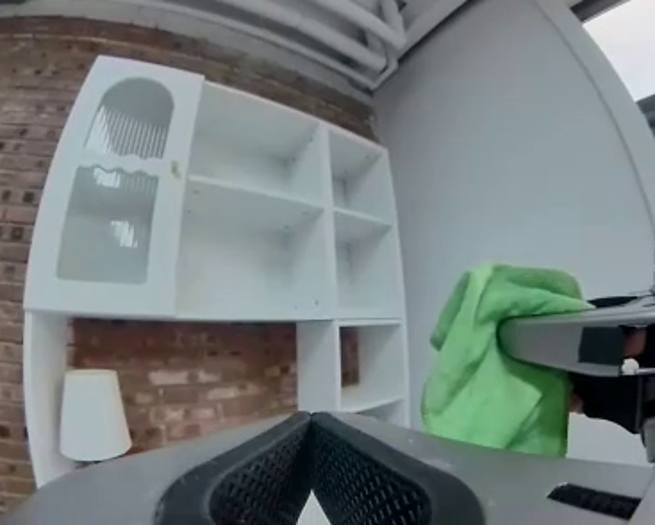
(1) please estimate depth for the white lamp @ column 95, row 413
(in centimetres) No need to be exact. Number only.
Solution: 38
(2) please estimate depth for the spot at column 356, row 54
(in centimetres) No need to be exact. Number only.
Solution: 115
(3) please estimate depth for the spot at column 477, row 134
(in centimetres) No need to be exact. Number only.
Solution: 104
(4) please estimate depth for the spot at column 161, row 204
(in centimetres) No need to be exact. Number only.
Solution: 51
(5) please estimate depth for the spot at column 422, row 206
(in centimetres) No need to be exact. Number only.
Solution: 125
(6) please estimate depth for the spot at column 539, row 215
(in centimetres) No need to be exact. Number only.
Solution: 83
